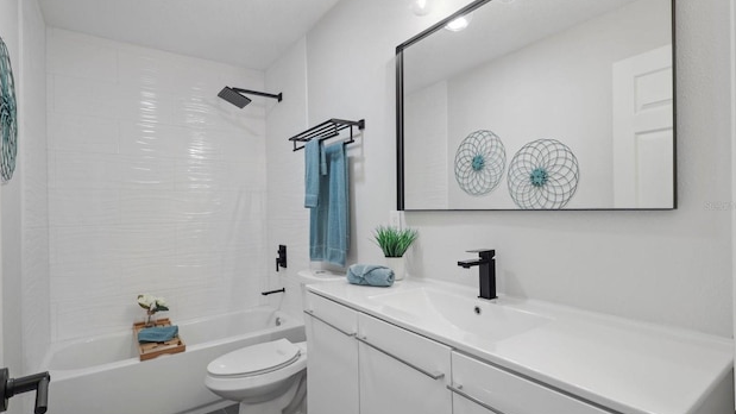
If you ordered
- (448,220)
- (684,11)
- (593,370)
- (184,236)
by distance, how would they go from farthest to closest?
(184,236), (448,220), (684,11), (593,370)

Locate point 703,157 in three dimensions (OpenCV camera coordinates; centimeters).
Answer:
(79, -12, 86)

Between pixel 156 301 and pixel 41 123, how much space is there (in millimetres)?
1296

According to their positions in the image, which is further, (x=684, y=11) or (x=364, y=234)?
(x=364, y=234)

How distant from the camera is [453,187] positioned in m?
1.49

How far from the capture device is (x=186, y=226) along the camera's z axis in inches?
111

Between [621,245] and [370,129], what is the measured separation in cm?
127

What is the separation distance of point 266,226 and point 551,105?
2.54 m

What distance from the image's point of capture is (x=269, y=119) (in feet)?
10.2

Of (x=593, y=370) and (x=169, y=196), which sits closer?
(x=593, y=370)

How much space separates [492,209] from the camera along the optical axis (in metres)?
1.34

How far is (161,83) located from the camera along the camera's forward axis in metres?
2.75

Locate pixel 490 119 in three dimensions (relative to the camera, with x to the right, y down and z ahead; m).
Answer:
(0.45, -0.32, 1.35)

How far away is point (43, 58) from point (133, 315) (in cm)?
177

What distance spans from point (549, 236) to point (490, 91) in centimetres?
57

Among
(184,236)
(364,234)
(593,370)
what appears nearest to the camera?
(593,370)

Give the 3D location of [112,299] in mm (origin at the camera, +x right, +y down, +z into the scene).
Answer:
(-1784, 643, 2564)

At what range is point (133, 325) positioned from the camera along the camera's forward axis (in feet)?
8.62

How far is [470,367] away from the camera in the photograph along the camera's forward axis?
83 cm

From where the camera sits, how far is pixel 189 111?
285 cm

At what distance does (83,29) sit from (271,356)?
2.44 m

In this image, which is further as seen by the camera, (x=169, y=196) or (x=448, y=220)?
(x=169, y=196)

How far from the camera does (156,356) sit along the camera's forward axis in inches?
82.0
